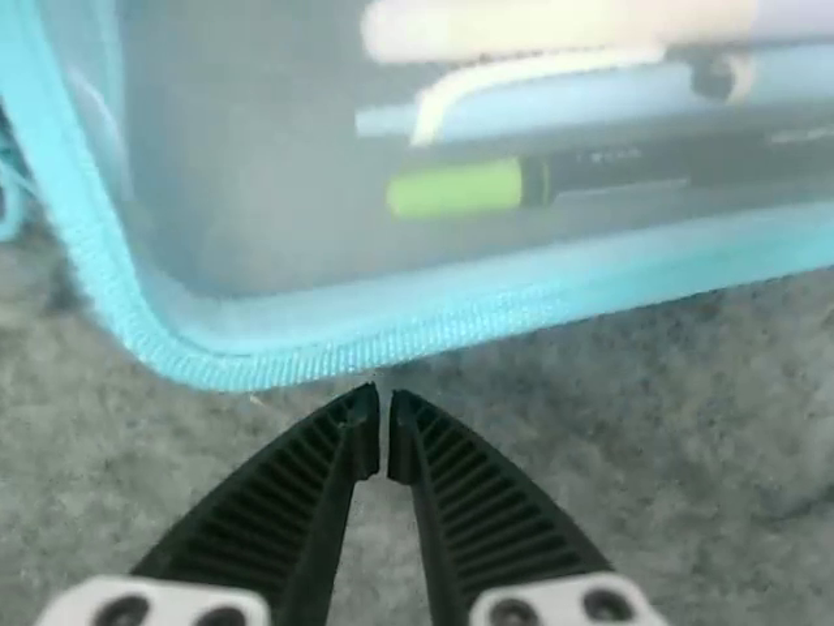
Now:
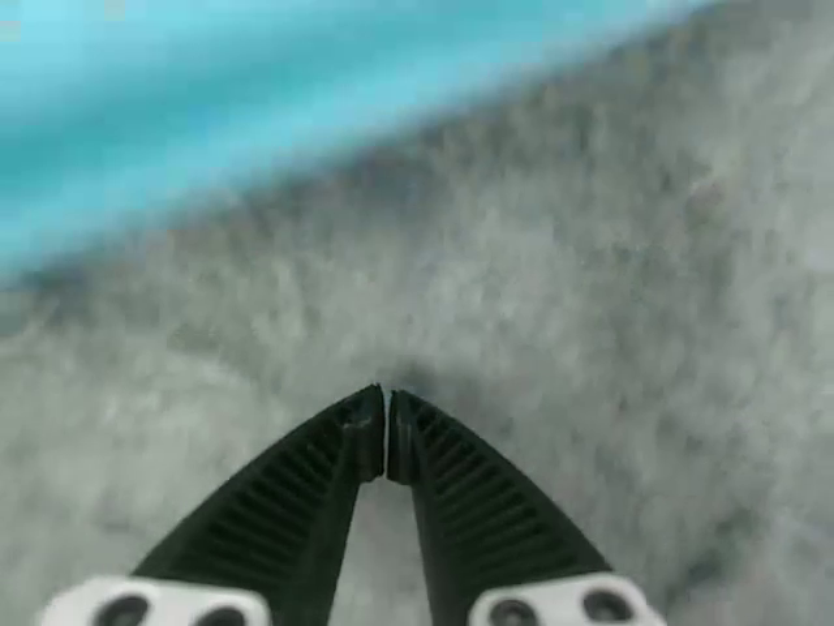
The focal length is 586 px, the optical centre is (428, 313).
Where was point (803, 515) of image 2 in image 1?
out of view
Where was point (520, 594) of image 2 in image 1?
on the gripper
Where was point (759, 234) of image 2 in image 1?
out of view
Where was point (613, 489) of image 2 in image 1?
[788, 387]
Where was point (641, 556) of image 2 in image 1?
[790, 454]
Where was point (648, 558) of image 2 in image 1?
[795, 458]
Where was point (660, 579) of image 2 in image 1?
[797, 479]
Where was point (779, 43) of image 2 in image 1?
out of view
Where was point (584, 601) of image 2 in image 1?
on the gripper
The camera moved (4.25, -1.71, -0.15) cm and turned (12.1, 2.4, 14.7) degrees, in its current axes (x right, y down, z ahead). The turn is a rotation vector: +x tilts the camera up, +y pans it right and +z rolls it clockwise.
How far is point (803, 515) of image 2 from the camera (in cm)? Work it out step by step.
Match in image 1: out of view, so can't triangulate
Estimated depth ≈ 15.2 cm
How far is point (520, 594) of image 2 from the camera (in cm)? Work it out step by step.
Match in image 1: it moves with the camera, so can't triangulate
Estimated depth ≈ 7.6 cm
